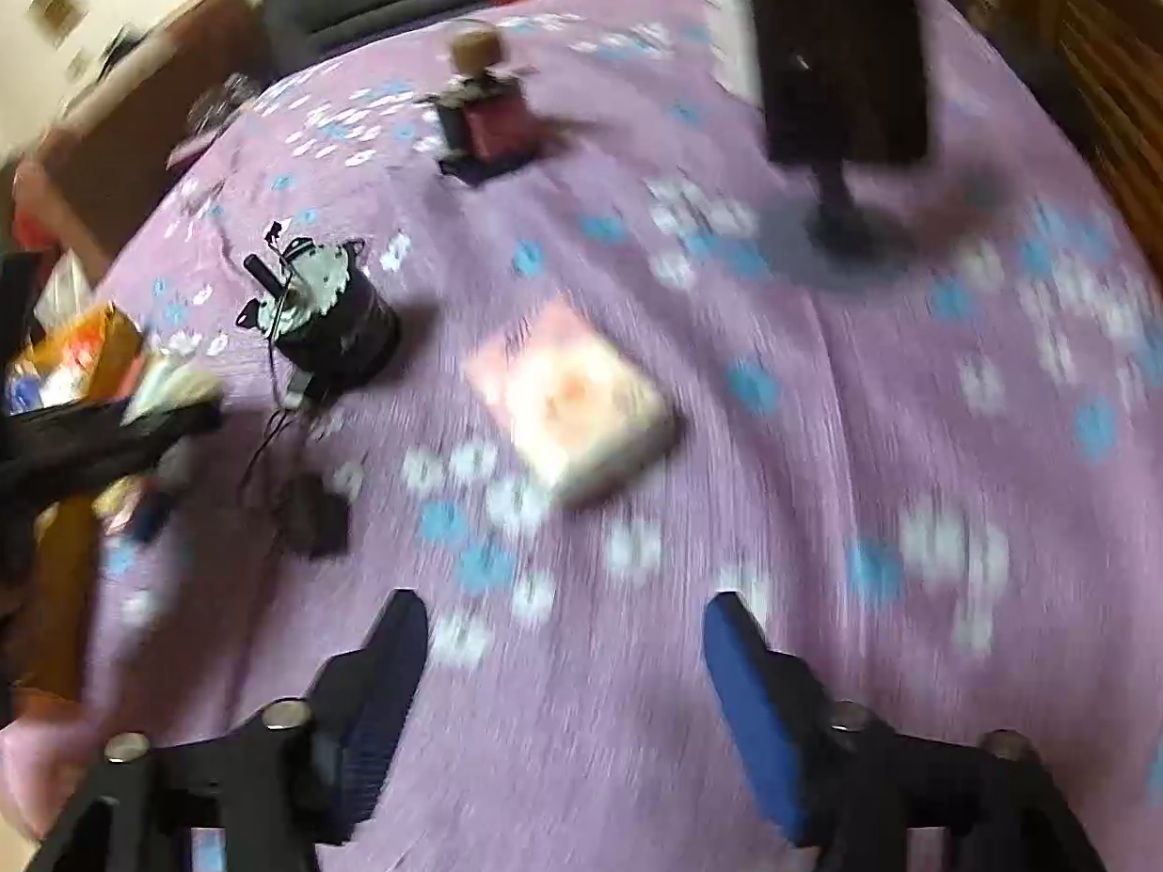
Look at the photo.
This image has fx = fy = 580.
Q1. Do you know how wide the object at [576, 402] is? Tell me briefly.
A1. 5.4 centimetres

Q2. How far is the object at [576, 402] from me, looking through this camera? Tell me briefly.
A2. Roughly 21.3 centimetres from the viewpoint.

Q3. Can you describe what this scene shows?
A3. Two dark gripper fingers reach over a purple cloth with white and blue flower-like spots. On the cloth are a pale pink and white square item, a black and silver cylindrical part with wires, a pink and black object with a round brown top, and a dark upright panel on a round base. An orange-yellow container holding assorted items is at the left edge.

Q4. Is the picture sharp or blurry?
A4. Blurry, apparently from motion.

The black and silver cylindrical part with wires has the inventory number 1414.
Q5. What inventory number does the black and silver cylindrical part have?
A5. Its inventory number is 1414.

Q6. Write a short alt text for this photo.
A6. A gripper hovers over a flowery purple cloth with several small objects spread across it.

